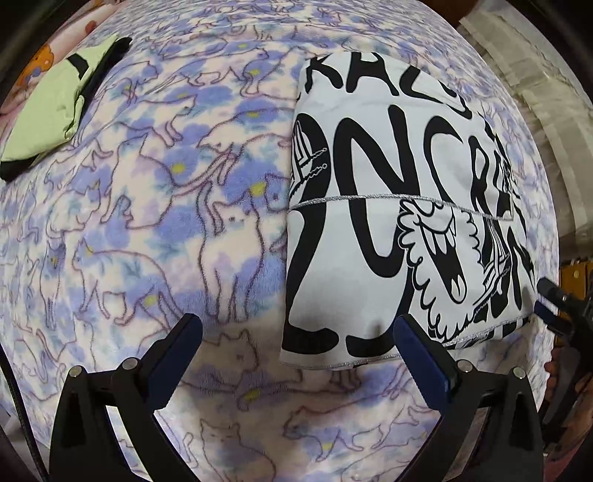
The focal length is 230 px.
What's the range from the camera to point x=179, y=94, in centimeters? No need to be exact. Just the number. 19
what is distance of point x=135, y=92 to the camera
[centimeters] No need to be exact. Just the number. 19
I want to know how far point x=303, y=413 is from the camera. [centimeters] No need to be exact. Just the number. 16
